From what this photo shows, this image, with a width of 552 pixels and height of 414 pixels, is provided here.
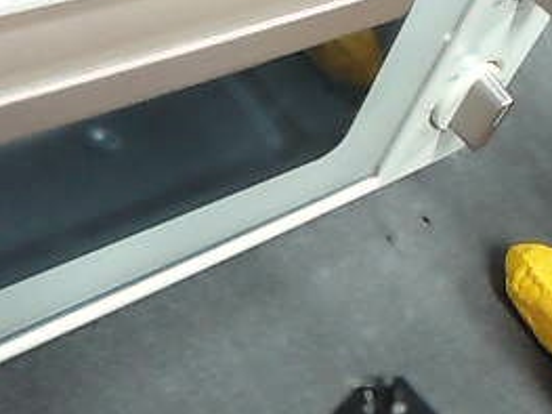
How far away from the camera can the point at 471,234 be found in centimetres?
45.7

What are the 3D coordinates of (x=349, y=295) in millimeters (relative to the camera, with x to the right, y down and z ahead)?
(32, 39, 417)

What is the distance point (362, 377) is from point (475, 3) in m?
0.160

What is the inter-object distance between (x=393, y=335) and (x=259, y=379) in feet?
0.214

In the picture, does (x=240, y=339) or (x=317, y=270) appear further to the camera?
(x=317, y=270)

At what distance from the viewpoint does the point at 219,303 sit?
0.397 meters

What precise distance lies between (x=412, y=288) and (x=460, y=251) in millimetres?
38

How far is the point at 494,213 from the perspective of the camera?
46.9cm

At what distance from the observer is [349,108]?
0.343 meters

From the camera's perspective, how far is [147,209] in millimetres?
314

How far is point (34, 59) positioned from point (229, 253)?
200 mm

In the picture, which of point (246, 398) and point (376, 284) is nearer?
point (246, 398)

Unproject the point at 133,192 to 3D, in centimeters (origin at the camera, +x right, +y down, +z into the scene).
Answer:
(-4.3, -0.4, 30.0)

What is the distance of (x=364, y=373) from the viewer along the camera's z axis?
1.295 feet

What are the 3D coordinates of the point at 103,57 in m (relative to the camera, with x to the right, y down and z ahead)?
(-0.033, -0.029, 0.191)

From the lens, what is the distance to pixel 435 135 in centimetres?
41.0

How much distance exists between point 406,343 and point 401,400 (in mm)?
293

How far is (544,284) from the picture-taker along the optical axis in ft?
1.352

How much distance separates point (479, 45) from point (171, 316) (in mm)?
162

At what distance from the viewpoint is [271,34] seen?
21.2cm
